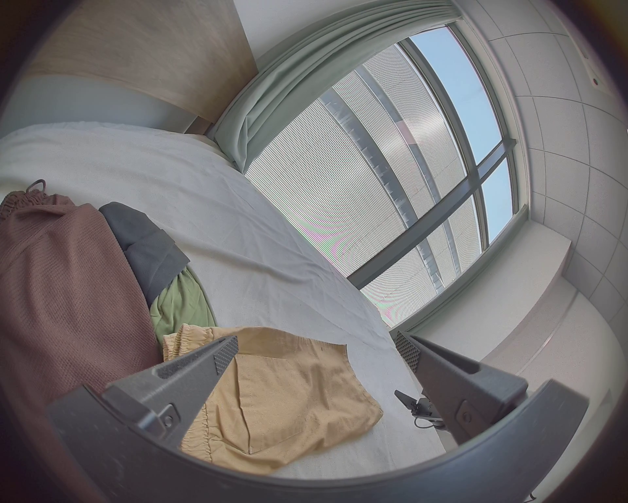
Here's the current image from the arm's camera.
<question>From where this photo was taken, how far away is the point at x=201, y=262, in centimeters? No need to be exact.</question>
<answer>It's 28 cm away.</answer>
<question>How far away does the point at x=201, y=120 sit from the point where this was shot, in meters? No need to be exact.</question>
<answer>About 0.65 m.</answer>
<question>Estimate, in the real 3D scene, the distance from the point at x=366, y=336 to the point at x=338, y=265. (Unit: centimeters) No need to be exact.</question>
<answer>Looks like 79 cm.</answer>
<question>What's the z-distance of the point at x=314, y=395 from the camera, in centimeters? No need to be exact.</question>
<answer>The point at x=314, y=395 sits about 26 cm away.</answer>
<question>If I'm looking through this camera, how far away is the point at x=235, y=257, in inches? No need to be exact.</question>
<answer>Looks like 14 in.</answer>
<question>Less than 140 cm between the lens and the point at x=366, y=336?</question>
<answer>Yes</answer>
